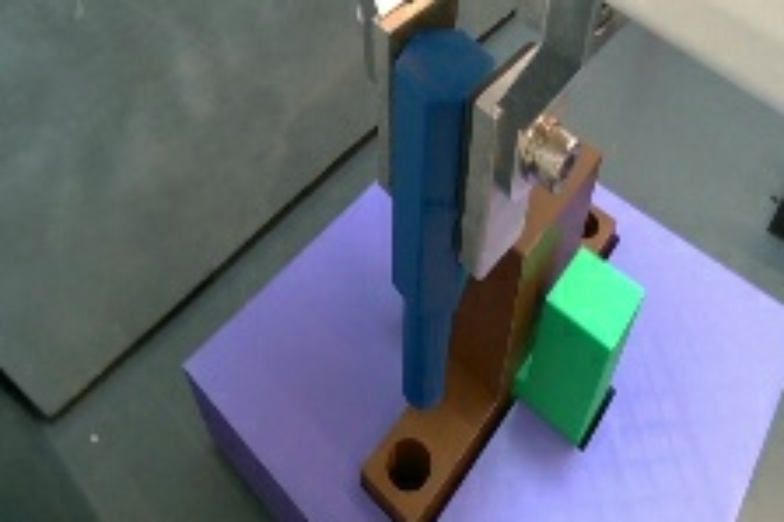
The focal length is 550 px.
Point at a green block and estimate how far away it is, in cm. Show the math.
Location: (582, 327)
Endpoints: (538, 330), (616, 360)
Size in pixels = √((616 - 538)² + (360 - 330)²) = 84 px
Physical size ≈ 3.2 cm
Depth = focal length × physical size / size in pixels = 550 × 3.2 / 84 = 21.0 cm
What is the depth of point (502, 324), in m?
0.220
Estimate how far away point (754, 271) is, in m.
0.378
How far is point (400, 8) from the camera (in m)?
0.129
